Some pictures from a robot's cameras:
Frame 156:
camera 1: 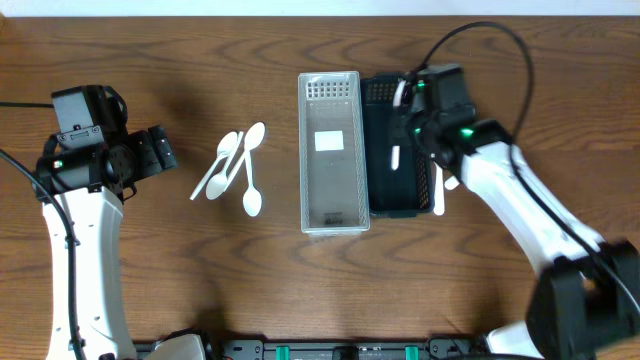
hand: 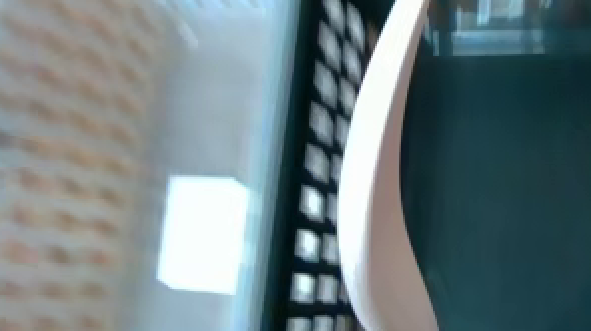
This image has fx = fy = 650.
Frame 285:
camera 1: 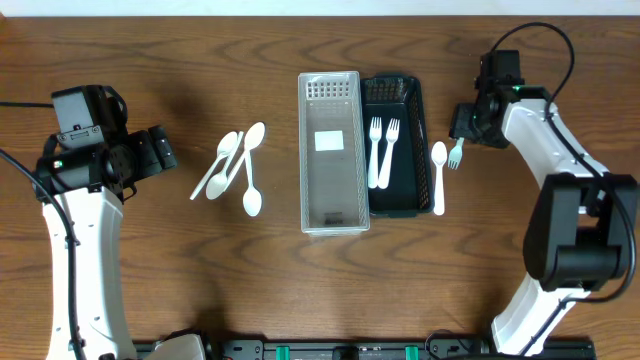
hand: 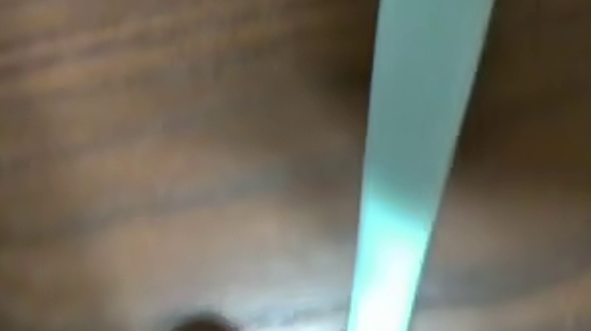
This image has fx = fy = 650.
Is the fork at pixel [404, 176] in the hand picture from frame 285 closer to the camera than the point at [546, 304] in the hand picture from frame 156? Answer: Yes
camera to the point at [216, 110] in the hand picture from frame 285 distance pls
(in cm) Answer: 14.2 cm
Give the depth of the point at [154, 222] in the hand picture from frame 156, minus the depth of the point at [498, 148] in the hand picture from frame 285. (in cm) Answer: 15.4 cm
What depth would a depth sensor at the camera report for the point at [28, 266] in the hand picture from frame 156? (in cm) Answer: 26.6 cm
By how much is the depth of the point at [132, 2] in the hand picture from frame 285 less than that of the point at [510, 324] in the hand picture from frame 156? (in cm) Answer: 6.3 cm
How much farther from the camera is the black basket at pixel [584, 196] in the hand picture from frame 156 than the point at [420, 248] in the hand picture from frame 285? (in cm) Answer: 6.5 cm
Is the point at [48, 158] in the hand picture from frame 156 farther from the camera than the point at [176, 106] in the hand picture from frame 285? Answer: Yes
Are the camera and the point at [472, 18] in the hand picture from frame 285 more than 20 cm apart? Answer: No
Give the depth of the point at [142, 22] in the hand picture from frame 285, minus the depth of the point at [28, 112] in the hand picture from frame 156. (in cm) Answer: -12.1 cm
